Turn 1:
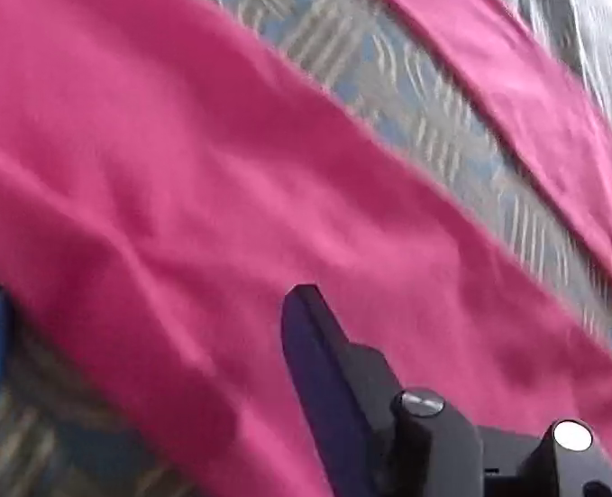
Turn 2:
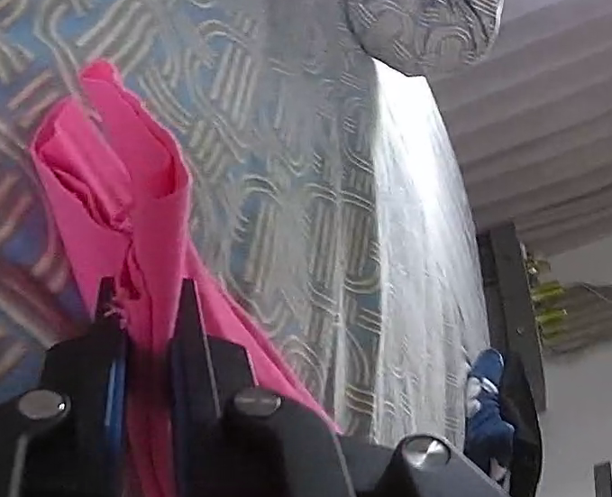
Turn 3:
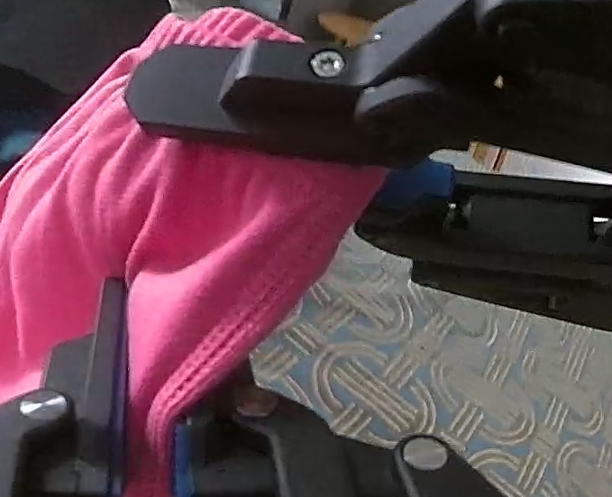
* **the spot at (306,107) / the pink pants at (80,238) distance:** 6.2 cm
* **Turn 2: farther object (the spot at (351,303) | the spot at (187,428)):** the spot at (351,303)
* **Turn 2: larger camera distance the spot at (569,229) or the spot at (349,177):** the spot at (569,229)
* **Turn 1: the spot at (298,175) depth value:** 15.8 cm
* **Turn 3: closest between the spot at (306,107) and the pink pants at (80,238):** the spot at (306,107)
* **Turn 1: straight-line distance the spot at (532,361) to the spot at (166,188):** 14.6 cm
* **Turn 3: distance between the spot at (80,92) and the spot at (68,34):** 8.4 cm
